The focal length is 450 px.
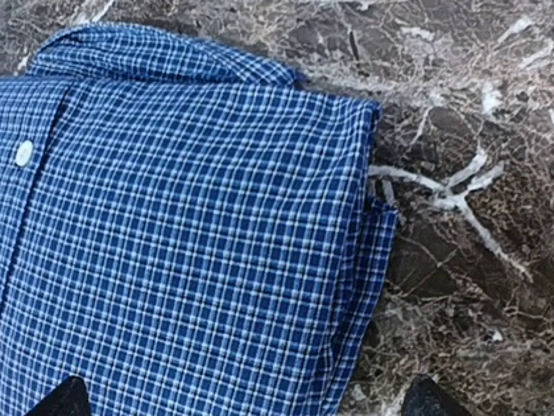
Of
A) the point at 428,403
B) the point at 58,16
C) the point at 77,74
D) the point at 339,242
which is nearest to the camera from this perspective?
the point at 428,403

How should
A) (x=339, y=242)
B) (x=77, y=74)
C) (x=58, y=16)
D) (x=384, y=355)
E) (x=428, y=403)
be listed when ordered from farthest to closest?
(x=58, y=16)
(x=77, y=74)
(x=384, y=355)
(x=339, y=242)
(x=428, y=403)

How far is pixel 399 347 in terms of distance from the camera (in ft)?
0.56

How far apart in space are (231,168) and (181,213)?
0.03 metres

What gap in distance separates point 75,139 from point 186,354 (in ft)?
0.35

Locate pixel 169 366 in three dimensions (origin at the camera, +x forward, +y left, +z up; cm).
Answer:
(15.2, 3.7, -5.7)

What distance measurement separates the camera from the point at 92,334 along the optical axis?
16.1cm

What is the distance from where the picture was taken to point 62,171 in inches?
7.23

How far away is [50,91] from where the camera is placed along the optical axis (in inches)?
7.81

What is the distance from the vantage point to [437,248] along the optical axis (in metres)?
0.18

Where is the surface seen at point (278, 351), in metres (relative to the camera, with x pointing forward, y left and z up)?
(0.148, -0.001, -0.049)

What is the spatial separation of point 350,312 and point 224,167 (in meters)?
0.07

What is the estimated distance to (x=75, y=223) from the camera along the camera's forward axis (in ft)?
0.57

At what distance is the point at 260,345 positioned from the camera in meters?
0.15

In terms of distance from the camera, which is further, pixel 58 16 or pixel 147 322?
pixel 58 16

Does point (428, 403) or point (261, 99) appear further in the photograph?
point (261, 99)

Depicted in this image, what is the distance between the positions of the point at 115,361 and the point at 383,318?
0.346ft

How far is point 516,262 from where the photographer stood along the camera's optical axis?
16.6cm

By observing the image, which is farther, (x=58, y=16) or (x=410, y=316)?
(x=58, y=16)

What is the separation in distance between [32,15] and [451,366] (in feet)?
1.12

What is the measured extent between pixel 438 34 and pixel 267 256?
5.16 inches

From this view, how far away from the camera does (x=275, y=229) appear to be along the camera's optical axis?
0.16 m

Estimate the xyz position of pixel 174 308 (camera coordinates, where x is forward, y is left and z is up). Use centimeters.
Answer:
(15.6, 3.6, -3.6)
